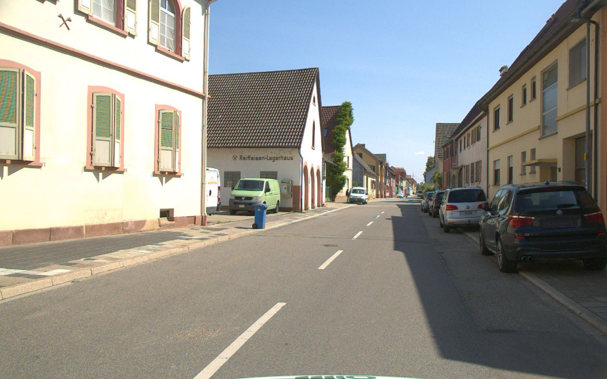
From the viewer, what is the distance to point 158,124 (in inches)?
632

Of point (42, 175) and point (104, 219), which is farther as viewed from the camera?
point (104, 219)

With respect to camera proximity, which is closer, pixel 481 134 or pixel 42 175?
pixel 42 175

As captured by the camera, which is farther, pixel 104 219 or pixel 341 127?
pixel 341 127

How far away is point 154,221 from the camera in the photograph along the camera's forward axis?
1588 centimetres

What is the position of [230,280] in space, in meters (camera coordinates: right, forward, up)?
(-1.29, 8.47, -1.50)

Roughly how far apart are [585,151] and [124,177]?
49.3ft

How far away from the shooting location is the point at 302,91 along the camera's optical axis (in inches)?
1421

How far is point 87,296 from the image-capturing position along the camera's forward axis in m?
7.17

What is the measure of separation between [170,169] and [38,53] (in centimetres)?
543

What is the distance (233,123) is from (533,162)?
20.9 m

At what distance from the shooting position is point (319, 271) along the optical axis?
373 inches

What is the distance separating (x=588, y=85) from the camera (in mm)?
16048

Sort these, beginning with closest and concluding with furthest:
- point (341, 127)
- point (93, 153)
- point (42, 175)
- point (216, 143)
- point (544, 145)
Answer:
point (42, 175) < point (93, 153) < point (544, 145) < point (216, 143) < point (341, 127)

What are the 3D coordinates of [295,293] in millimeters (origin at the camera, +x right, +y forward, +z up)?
(-198, 7646, -1534)

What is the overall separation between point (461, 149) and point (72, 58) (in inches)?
1411

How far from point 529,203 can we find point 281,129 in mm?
24734

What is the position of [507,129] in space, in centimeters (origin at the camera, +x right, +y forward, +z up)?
(1042, 2669, 282)

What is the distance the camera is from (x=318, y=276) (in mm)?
8965

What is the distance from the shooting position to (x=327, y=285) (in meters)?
8.25

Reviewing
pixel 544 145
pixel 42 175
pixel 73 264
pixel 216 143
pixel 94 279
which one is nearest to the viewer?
pixel 94 279

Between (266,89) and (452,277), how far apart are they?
2998 centimetres

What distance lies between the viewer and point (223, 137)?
33894 mm
